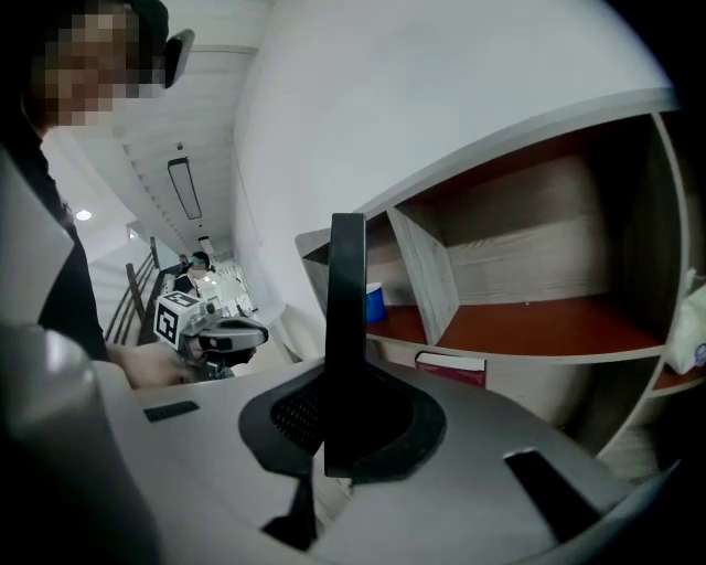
Is the point at column 245, row 179 more in the foreground than the point at column 271, row 348? (yes/no)
no
Is the point at column 473, row 297 more in the foreground than the point at column 210, row 350? (yes/no)
no
Is the point at column 449, row 169 more in the foreground than the point at column 287, row 285? (yes/no)
yes
